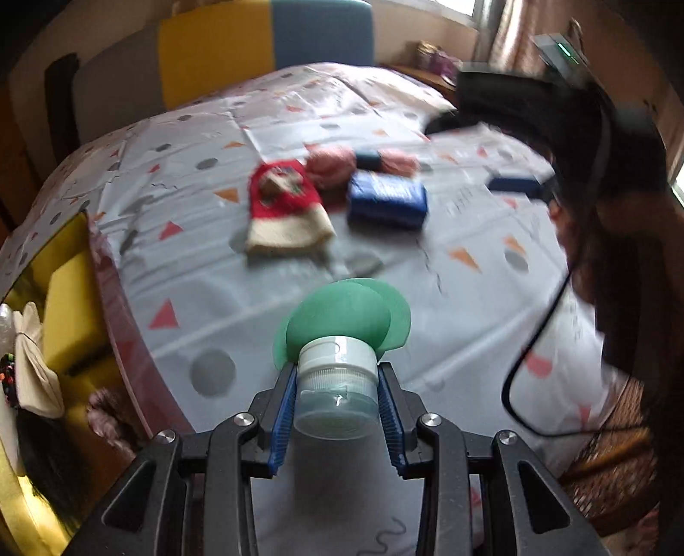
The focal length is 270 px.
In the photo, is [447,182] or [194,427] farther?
[447,182]

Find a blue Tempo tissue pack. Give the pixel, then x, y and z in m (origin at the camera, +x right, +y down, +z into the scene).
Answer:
[386,199], at (0.039, -0.068, 0.222)

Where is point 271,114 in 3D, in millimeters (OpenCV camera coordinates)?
(-129, -310, 416)

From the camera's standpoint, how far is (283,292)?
18.2cm

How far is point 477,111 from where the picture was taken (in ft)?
0.380

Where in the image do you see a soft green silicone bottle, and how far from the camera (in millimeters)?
[343,319], 129 millimeters

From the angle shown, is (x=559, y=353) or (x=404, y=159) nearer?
(x=559, y=353)

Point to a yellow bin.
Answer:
(63, 300)

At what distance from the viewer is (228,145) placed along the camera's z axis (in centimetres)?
32.2

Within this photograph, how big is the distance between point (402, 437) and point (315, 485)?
0.081 metres

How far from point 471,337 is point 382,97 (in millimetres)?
501

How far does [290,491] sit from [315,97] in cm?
60.2

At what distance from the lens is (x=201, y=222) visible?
0.722 ft

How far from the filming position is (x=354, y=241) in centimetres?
22.1

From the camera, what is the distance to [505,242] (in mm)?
247

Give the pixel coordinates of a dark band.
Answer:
[362, 163]

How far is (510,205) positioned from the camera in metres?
0.295

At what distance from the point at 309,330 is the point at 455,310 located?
119mm

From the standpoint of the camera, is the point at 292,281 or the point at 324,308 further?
the point at 292,281

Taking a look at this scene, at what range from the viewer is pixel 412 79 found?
2.311 ft

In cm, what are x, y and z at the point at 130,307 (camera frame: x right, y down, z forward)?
(-16.7, 1.9, 16.0)
